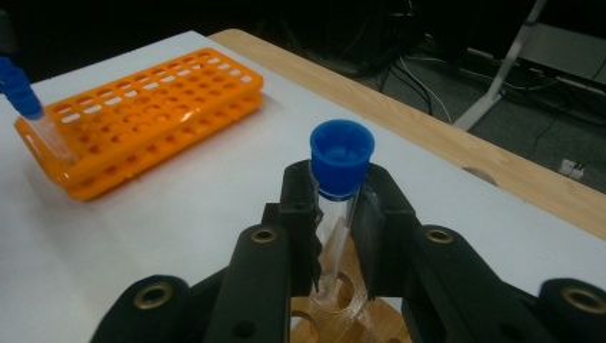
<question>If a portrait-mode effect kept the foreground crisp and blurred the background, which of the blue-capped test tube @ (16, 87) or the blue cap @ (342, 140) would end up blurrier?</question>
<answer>the blue-capped test tube</answer>
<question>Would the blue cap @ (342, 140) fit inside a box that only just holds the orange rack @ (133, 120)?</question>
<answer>yes</answer>
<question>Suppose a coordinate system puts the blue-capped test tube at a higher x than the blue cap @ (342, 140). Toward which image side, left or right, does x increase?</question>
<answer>left</answer>
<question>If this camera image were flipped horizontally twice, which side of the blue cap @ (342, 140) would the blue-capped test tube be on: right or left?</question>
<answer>left</answer>
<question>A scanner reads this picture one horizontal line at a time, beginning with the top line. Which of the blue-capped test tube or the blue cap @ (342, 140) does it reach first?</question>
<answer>the blue-capped test tube</answer>
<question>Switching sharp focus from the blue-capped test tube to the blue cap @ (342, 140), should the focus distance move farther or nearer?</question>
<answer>nearer</answer>
